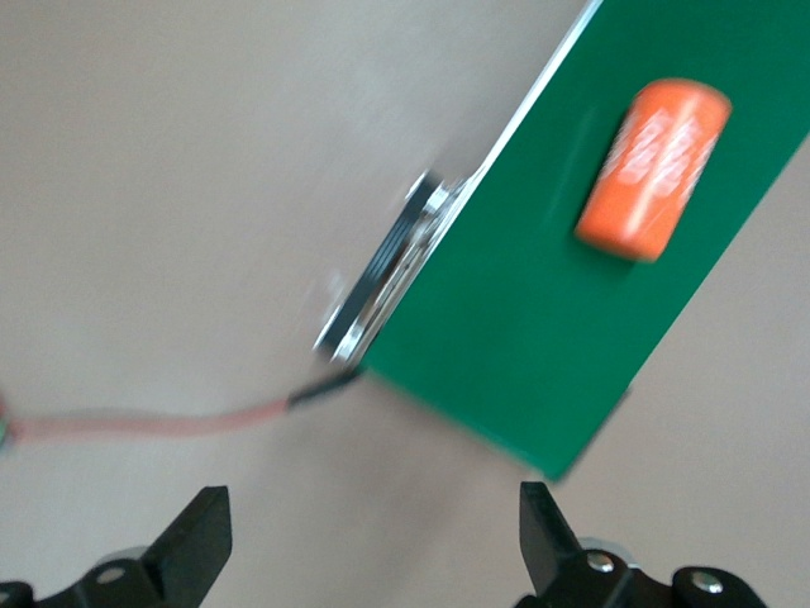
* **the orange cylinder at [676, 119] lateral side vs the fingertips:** right
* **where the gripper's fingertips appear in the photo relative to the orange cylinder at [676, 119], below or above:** below
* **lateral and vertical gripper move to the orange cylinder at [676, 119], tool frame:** right 5.9 in, up 6.0 in
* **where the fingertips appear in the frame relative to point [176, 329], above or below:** below
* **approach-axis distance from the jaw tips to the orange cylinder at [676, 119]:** 4.1 in
